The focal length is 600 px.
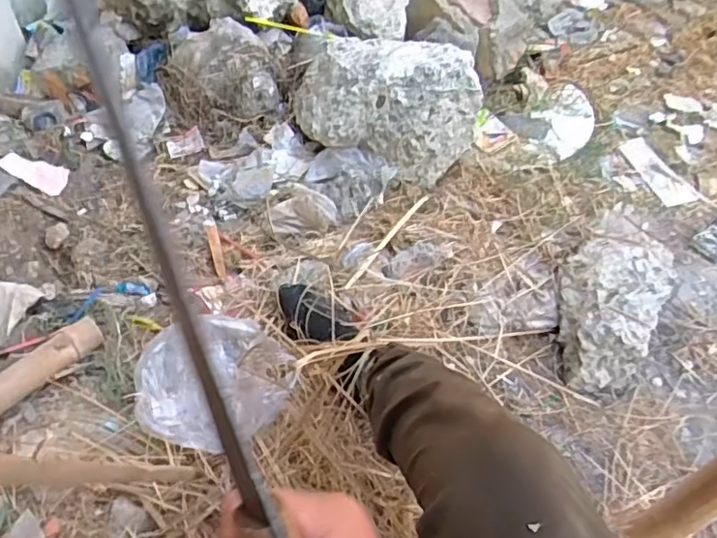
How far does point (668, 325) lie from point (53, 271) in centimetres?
103.7

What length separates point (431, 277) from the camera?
1016mm

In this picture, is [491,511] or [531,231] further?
[531,231]

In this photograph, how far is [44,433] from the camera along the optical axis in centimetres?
80.5

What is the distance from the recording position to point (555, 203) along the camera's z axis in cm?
114.7

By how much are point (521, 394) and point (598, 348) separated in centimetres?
12.8

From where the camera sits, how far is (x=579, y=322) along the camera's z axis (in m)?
0.92

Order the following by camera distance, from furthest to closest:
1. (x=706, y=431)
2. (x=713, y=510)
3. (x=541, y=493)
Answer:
1. (x=706, y=431)
2. (x=713, y=510)
3. (x=541, y=493)

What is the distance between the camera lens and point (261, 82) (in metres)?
1.19

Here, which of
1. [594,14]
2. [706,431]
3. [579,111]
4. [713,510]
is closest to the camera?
[713,510]

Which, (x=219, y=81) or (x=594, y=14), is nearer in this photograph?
(x=219, y=81)

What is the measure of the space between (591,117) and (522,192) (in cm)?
24.4

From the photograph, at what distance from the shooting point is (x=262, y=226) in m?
1.08

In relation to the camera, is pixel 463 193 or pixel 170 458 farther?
pixel 463 193

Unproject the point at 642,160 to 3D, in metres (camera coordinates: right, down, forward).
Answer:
(0.564, -0.217, 1.243)

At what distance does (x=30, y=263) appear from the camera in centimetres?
102.3

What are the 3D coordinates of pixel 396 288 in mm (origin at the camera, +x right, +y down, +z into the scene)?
(59, 32, 974)

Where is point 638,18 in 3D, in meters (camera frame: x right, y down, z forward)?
(0.673, -0.605, 1.507)

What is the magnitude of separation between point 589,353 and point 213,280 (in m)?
0.60

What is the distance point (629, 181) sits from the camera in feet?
3.98

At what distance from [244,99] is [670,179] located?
0.85m

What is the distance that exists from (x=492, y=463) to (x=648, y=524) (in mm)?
386

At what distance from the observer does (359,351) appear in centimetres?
78.0
